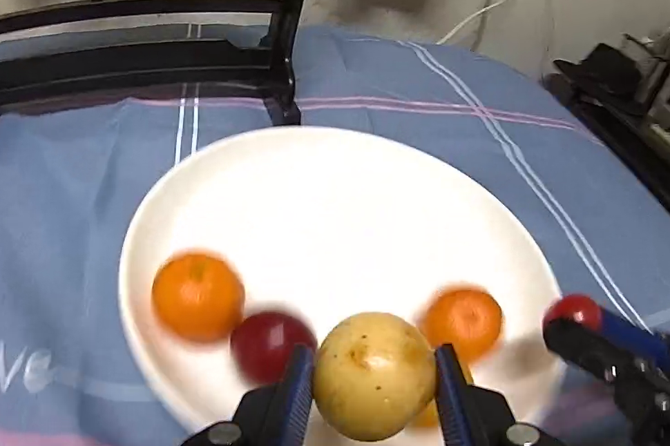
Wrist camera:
**Is the dark red fruit located at 262,345 to the left or right of the pale speckled fruit located at 373,367 in the image?
A) right
B) left**
B)

**In this photo, would you say the oval white ceramic plate located at 331,224 is down or up from the dark red fruit located at 262,345?
A) up
B) down**
A)

**Is the pale speckled fruit located at 373,367 over 2 cm across?
A) Yes
B) No**
A)

**Okay, so there's the oval white ceramic plate located at 331,224. Is the dark red fruit located at 262,345 farther from the camera than that, or closer?
A) closer
B) farther**
A)

**For the pale speckled fruit located at 373,367 to reach the oval white ceramic plate located at 331,224, which depth direction relative to the camera is needed: farther or closer?
A) closer
B) farther**
B)

